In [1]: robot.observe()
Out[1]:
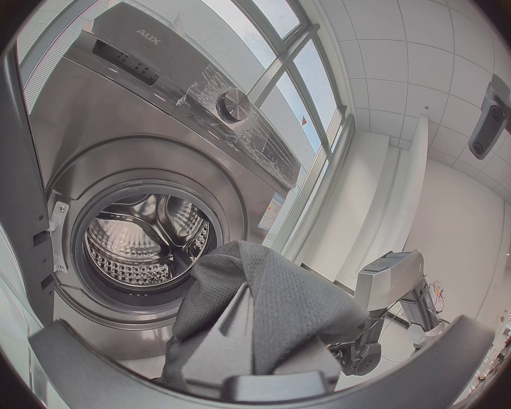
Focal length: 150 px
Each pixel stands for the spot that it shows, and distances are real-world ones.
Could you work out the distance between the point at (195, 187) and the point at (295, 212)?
2.04 metres
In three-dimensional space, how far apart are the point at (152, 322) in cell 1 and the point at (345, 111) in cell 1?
3.28 metres
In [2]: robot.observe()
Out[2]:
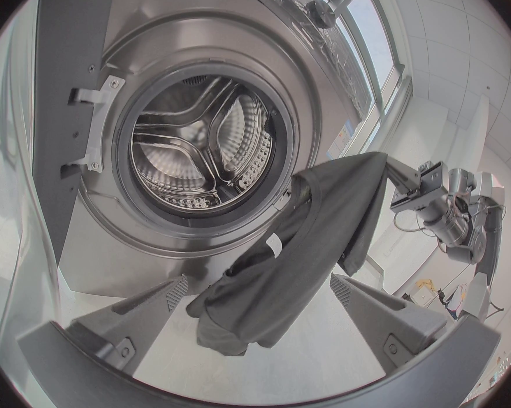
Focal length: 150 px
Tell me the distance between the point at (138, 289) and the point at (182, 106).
0.53 metres
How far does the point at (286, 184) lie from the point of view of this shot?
0.35 metres
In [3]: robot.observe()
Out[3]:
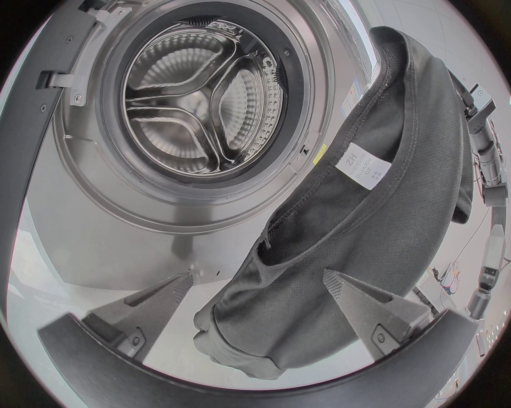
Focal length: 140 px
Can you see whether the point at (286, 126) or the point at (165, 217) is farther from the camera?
the point at (286, 126)
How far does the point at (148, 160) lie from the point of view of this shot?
0.19 metres
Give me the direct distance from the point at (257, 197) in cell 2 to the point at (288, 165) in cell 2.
0.11 metres
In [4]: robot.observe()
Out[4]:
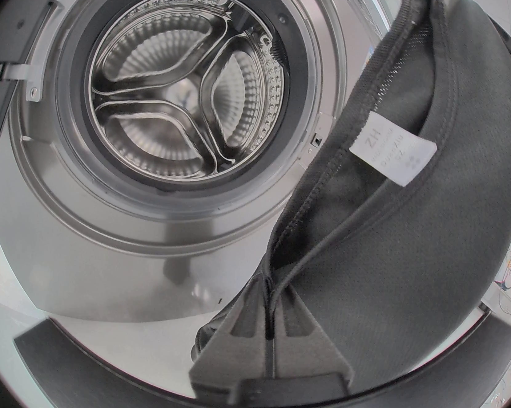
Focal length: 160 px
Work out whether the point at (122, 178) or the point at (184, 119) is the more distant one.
the point at (184, 119)
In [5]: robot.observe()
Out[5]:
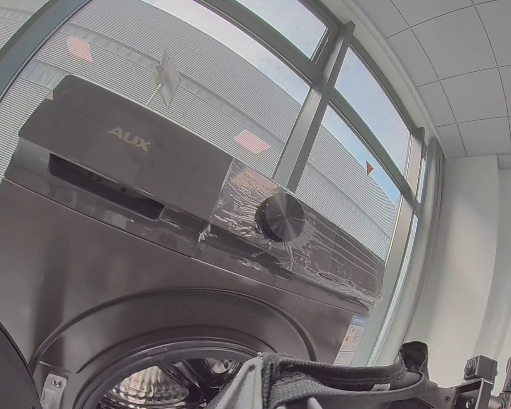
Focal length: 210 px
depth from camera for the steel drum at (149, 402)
0.39 metres
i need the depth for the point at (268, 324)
0.26 metres
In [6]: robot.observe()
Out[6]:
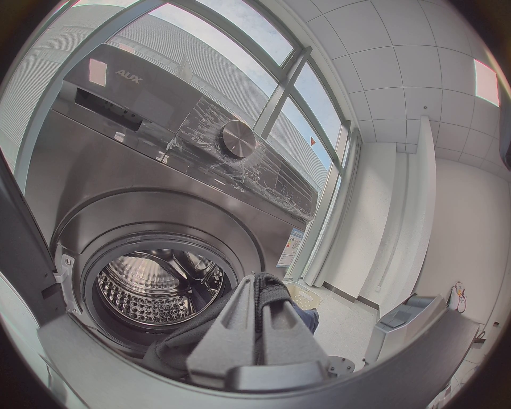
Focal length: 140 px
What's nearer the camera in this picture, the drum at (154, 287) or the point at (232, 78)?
the drum at (154, 287)
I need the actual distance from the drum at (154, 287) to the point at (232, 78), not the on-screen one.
1.47 metres
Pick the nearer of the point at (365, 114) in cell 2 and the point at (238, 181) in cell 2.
the point at (365, 114) in cell 2
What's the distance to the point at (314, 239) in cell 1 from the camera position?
2.34 metres
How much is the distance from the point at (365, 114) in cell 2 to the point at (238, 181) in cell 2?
0.50 metres
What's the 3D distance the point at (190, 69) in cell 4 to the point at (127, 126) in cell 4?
0.21 metres
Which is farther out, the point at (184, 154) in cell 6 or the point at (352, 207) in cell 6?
the point at (352, 207) in cell 6
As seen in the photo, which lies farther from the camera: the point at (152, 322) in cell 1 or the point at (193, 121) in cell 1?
the point at (152, 322) in cell 1
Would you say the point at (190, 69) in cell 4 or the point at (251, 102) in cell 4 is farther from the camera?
the point at (251, 102) in cell 4
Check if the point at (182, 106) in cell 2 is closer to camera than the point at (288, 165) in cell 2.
no
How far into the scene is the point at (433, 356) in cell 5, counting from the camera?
1.33 metres
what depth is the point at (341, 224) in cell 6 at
2.01 metres
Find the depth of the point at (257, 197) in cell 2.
0.37 metres
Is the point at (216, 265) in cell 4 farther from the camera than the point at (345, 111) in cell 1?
no
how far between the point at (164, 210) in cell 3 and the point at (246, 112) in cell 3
0.45 metres
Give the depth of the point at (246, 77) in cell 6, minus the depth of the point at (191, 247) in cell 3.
0.68 metres
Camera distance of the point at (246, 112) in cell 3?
0.46 metres
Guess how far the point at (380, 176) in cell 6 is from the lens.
1.88 metres
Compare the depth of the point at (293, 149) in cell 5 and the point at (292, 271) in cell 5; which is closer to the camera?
the point at (292, 271) in cell 5
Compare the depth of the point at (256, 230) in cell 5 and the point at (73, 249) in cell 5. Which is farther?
the point at (256, 230) in cell 5
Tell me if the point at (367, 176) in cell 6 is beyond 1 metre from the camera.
yes
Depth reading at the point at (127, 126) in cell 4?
0.32 metres
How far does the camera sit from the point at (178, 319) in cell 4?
0.30 metres
